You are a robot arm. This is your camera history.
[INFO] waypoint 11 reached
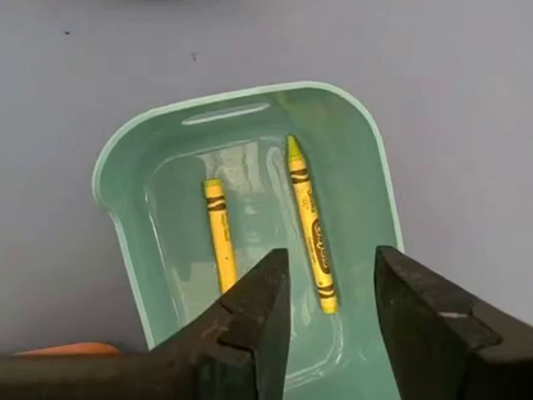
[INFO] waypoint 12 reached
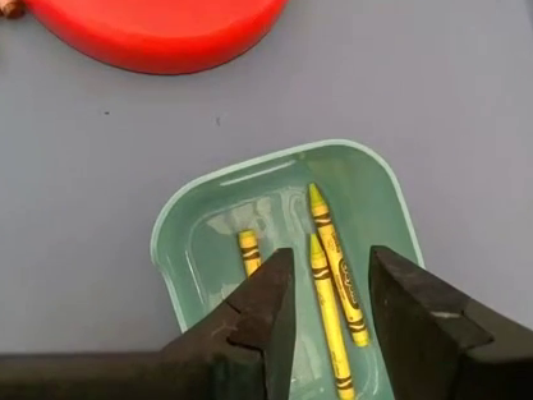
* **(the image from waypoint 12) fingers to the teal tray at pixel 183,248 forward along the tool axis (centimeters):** 8.7
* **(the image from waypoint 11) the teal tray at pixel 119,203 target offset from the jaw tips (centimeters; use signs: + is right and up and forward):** [-7.3, 0.3, 4.6]
